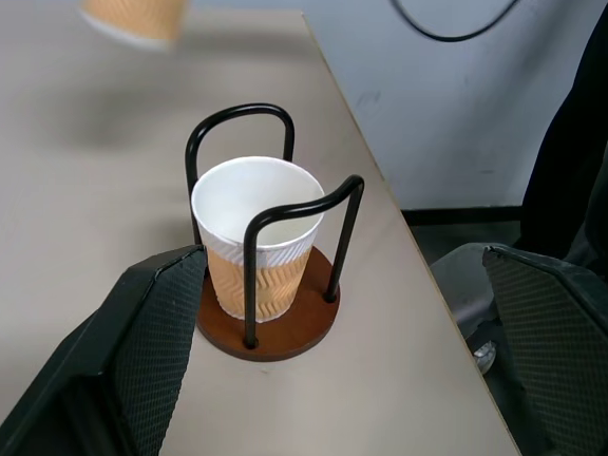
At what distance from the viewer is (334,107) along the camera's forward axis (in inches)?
19.39

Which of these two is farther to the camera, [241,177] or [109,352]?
[241,177]

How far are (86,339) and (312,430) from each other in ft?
0.673

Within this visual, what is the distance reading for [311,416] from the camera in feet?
0.801

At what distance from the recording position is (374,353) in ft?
0.905

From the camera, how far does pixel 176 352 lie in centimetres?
8.4

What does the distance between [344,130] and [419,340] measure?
0.849 feet

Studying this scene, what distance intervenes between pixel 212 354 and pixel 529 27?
1.008 m

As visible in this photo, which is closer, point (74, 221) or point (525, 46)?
point (74, 221)

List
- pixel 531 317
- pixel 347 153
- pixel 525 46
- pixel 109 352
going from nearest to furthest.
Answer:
pixel 109 352
pixel 531 317
pixel 347 153
pixel 525 46

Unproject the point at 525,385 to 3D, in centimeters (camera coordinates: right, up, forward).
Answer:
(4.7, -3.4, 8.8)

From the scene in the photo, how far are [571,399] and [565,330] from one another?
1.2cm

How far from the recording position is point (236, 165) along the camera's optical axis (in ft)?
0.836

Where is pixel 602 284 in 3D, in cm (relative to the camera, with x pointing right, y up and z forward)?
(5.4, -1.0, 7.5)

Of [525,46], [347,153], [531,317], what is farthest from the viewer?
[525,46]

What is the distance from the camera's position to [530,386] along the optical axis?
0.086 meters

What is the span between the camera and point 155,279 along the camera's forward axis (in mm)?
75

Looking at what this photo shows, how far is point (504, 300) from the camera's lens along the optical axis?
0.320 feet

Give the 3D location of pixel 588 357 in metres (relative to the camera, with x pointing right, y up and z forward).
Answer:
(0.047, -0.021, 0.068)

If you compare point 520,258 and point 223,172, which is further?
point 223,172

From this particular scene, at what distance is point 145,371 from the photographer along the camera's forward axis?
6.9cm

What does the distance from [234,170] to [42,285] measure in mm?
157
